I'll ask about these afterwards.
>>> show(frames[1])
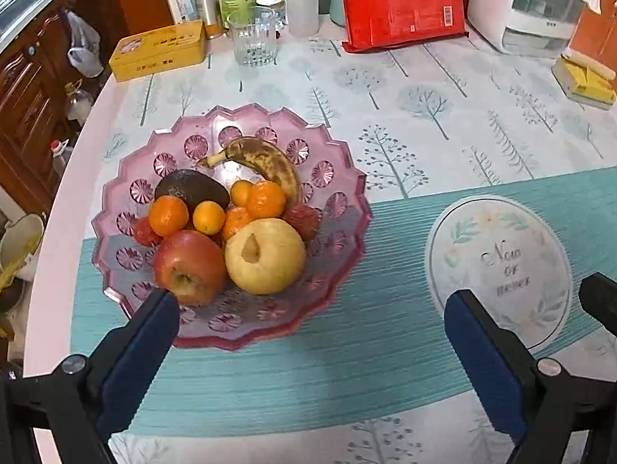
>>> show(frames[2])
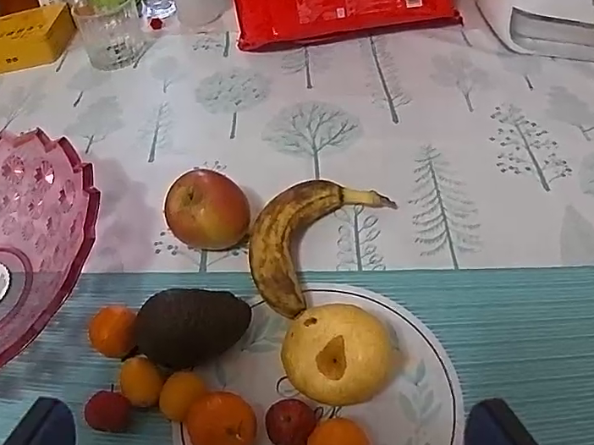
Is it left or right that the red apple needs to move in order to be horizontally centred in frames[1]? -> right
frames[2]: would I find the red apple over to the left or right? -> left
